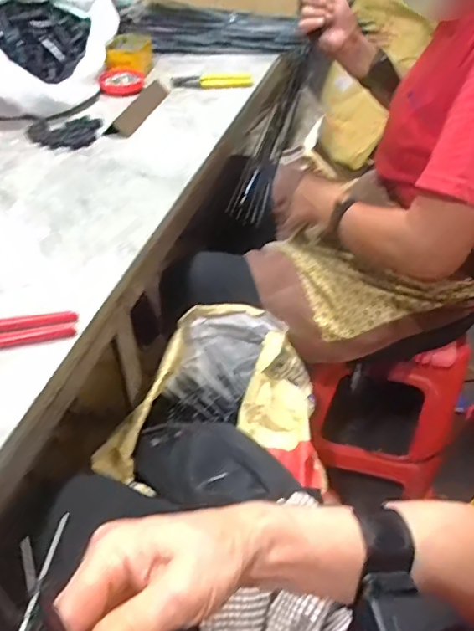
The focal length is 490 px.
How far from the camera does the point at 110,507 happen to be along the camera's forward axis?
0.543 meters

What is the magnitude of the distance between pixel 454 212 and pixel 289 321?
0.306 m

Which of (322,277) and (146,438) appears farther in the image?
(322,277)

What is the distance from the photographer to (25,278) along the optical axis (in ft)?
1.856

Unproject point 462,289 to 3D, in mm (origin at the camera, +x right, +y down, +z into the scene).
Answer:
(347, -41, 752)

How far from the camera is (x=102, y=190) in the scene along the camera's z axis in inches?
28.24

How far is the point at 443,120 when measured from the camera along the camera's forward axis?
22.81 inches

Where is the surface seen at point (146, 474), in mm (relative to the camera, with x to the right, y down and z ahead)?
(-122, 215, 660)

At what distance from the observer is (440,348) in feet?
2.886

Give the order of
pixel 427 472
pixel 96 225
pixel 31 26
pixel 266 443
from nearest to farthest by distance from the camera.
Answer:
pixel 96 225
pixel 266 443
pixel 31 26
pixel 427 472

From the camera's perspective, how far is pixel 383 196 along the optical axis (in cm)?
79.6

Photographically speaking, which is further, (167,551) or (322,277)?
(322,277)

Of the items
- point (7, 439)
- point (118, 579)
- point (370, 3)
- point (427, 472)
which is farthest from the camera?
point (370, 3)

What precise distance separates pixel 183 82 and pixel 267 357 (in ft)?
1.979

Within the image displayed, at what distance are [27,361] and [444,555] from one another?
0.389 m

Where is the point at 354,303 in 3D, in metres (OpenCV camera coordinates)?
(0.190, -0.020, 0.790)

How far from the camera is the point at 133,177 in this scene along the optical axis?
0.745m

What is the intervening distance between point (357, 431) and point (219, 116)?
856mm

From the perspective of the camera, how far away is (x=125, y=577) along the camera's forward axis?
24.8cm

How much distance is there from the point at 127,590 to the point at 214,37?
1.236 meters

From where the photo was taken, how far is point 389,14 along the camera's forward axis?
1963 millimetres

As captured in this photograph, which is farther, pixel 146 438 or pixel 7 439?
pixel 146 438

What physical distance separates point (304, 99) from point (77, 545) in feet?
3.825
